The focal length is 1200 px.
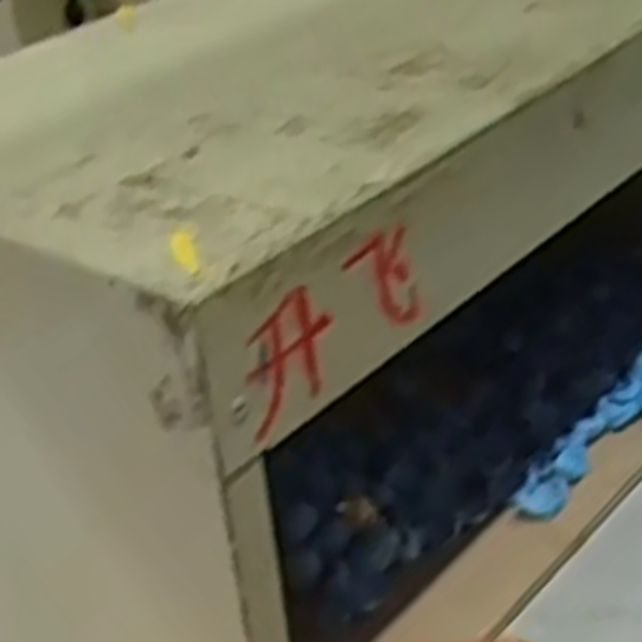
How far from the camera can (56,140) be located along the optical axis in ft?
1.717

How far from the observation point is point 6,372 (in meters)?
0.465

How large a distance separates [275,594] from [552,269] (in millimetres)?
484

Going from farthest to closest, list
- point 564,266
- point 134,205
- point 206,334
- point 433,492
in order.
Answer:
point 564,266
point 433,492
point 134,205
point 206,334

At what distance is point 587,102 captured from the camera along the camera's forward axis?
0.547m

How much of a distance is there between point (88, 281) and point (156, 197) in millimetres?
56

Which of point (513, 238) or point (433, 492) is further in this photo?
point (433, 492)

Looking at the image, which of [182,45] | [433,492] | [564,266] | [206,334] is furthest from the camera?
[564,266]

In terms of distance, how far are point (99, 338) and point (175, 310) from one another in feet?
0.158

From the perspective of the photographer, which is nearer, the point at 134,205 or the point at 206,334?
the point at 206,334

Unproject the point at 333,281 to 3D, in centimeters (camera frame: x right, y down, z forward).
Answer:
(0.4, -1.4, 43.2)

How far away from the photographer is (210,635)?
1.496 ft

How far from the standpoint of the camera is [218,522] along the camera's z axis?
0.424 m

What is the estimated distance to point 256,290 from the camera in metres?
0.402

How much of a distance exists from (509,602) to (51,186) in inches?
13.12

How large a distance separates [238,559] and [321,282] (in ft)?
0.345

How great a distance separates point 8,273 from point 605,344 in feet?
1.516

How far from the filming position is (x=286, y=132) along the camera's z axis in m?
0.502

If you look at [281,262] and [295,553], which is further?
[295,553]

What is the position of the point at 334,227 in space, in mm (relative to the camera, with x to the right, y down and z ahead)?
(5, -33, 424)

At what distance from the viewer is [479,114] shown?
0.487 metres

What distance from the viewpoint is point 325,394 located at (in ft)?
1.463

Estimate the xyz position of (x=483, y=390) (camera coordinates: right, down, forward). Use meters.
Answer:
(0.109, 0.047, 0.805)
